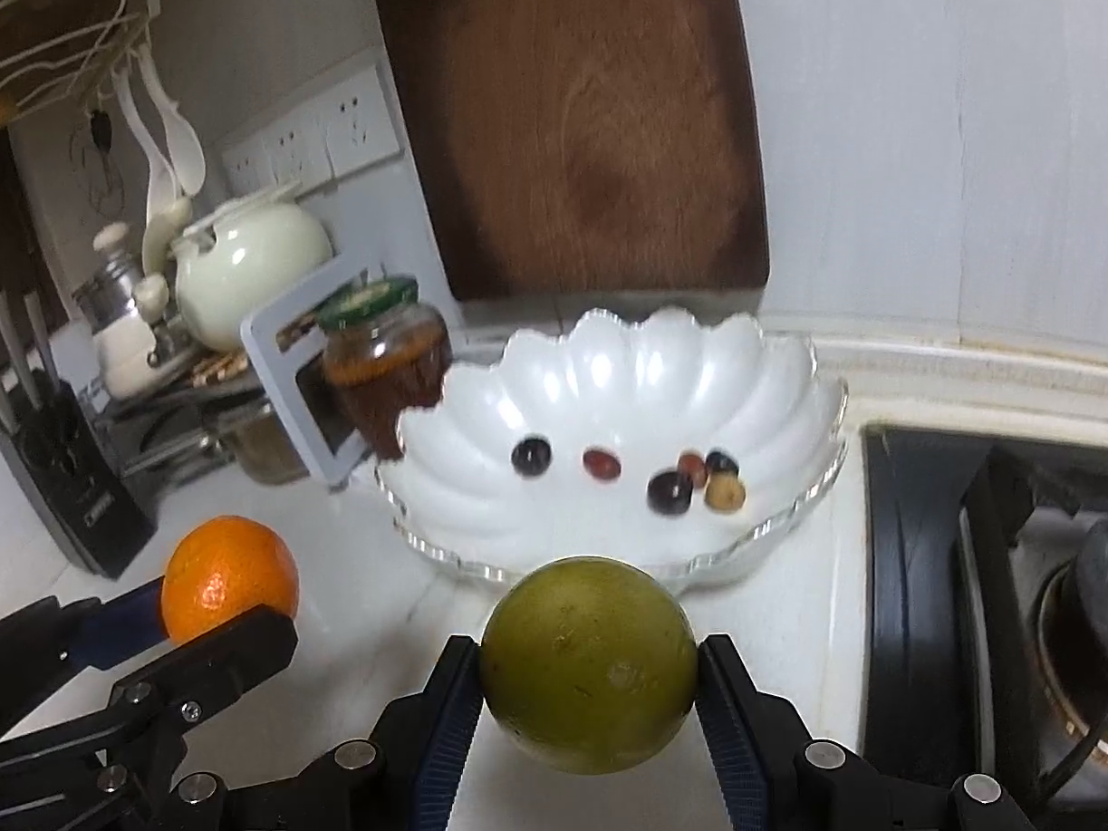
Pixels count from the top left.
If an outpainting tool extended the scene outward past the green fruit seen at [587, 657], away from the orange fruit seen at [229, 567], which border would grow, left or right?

Right

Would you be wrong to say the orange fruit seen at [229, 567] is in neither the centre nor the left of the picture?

Yes

